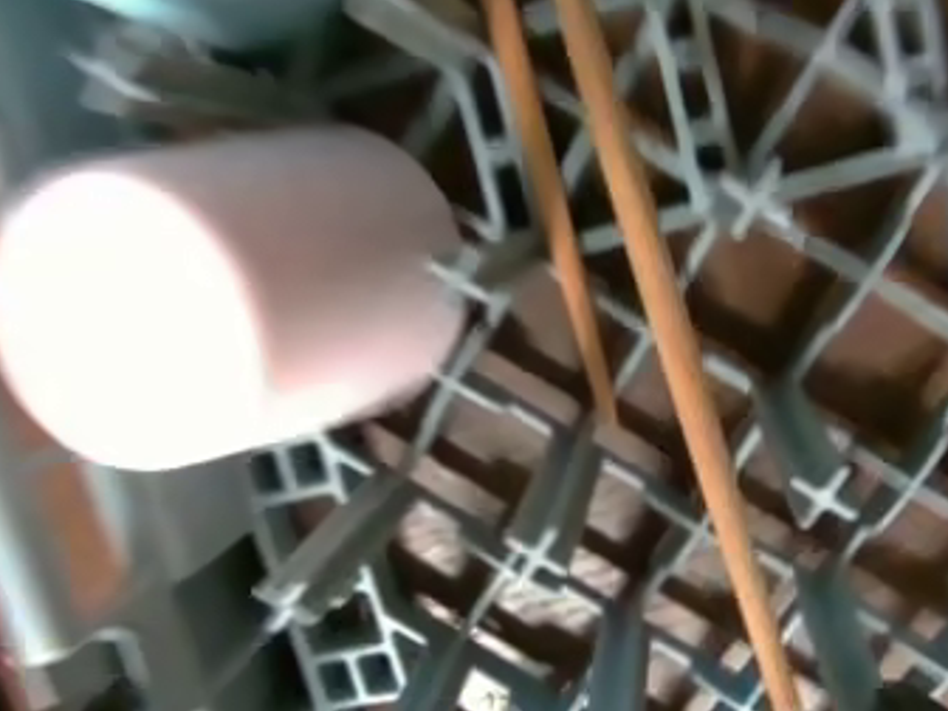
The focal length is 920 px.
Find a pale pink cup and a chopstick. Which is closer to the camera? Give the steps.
Pale pink cup: pixel (218, 306), depth ≈ 16.0 cm
Chopstick: pixel (593, 66), depth ≈ 18.6 cm
Comparison: 16.0 < 18.6
Answer: pale pink cup
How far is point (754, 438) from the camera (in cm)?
24.4
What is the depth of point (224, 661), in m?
0.24
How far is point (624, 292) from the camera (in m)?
0.24
